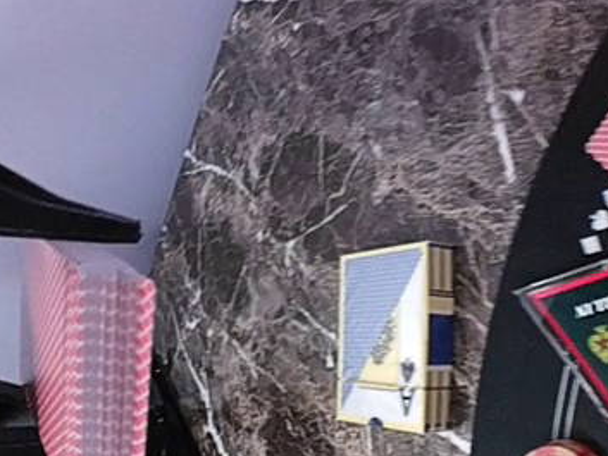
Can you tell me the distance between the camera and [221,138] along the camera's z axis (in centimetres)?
51.7

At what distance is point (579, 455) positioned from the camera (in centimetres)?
19.9

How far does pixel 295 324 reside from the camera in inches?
15.20

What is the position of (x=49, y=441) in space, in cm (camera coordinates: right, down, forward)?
(-7.3, 6.0, 14.9)

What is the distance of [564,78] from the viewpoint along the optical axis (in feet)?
0.788

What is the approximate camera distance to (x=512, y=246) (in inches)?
9.90

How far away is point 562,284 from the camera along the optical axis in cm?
22.4

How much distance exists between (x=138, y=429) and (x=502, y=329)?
17.7cm

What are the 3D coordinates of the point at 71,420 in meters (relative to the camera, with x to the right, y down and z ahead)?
(-0.053, 0.044, 0.123)

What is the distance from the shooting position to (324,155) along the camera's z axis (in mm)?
384

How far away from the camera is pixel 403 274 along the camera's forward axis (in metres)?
0.282

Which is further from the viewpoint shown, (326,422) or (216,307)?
(216,307)

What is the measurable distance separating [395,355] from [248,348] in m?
0.179

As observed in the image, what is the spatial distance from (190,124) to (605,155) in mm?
470

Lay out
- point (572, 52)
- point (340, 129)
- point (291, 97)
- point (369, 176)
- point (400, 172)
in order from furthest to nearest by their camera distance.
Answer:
1. point (291, 97)
2. point (340, 129)
3. point (369, 176)
4. point (400, 172)
5. point (572, 52)

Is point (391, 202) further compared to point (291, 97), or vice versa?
point (291, 97)

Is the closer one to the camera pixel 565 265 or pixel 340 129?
pixel 565 265

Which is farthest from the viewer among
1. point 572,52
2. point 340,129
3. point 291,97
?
point 291,97

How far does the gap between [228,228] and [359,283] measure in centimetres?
19.9

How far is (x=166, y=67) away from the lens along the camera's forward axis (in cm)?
57.1

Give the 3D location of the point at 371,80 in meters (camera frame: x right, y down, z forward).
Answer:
(0.041, -0.091, 0.353)

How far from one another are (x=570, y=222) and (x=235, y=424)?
303 millimetres

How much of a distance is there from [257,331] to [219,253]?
0.302 feet
